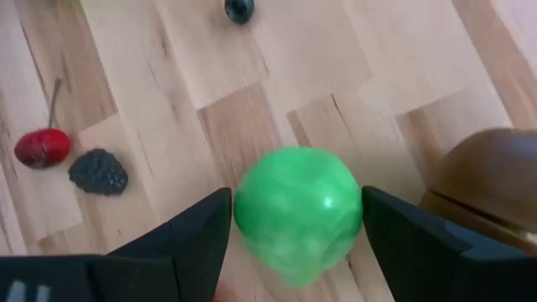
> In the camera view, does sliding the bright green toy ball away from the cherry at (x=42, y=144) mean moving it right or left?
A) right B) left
A
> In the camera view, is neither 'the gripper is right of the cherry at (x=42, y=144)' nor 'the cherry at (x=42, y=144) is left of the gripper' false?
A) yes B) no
A
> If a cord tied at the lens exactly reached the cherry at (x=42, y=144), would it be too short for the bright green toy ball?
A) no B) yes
A
